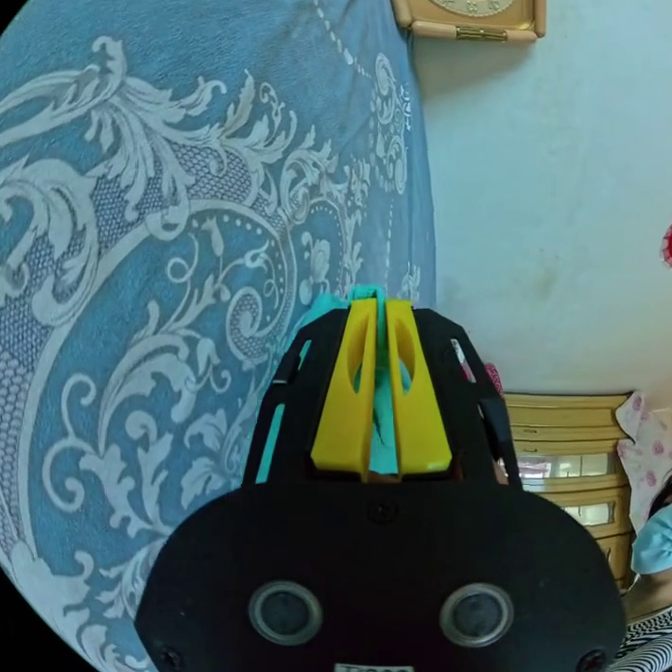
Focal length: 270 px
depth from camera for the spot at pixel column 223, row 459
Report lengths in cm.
13.5
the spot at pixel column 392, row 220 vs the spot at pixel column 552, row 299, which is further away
spot at pixel column 552, row 299
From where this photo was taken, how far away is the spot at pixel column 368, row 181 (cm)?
28.9
